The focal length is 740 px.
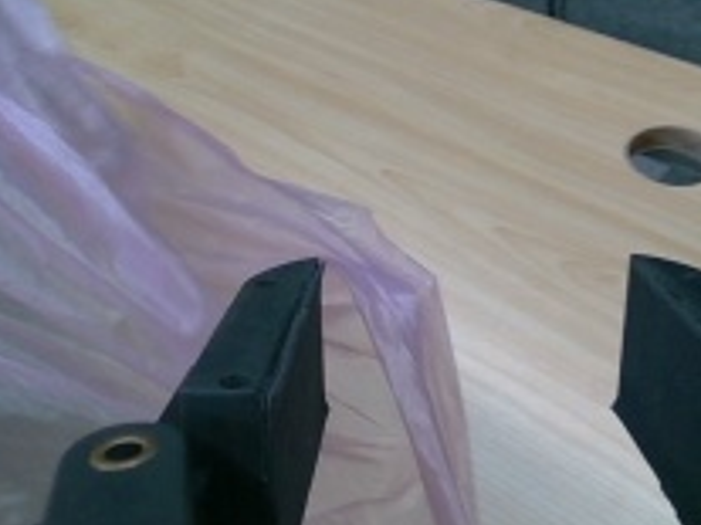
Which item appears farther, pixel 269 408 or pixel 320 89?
pixel 320 89

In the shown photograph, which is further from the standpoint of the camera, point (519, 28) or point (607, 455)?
point (519, 28)

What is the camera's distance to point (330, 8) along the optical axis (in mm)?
528

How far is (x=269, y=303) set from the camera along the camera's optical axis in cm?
9.1

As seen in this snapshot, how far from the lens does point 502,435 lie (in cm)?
29.1

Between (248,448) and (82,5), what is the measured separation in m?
0.578

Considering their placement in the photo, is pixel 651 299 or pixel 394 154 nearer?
pixel 651 299

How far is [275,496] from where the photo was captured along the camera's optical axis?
73 mm

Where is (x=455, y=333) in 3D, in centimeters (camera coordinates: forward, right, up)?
(32.6, 4.7, -3.2)

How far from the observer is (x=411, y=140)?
1.378 ft

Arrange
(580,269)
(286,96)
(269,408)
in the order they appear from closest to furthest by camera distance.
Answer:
(269,408), (580,269), (286,96)

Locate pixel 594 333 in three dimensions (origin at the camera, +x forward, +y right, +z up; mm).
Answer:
(316, 108, -31)

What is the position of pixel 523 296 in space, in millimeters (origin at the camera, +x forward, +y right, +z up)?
(336, 80, -16)

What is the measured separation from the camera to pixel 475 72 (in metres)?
0.456

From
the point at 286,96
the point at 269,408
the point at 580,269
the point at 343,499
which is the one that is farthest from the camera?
the point at 286,96

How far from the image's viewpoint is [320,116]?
1.459 ft

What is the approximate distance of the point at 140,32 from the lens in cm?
53.6

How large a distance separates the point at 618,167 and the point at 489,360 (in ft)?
0.466

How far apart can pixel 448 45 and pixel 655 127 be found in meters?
0.148

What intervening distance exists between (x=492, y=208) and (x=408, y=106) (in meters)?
0.100

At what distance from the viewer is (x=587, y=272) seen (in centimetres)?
33.9

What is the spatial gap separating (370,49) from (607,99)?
0.520ft

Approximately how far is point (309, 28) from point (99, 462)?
0.481 meters
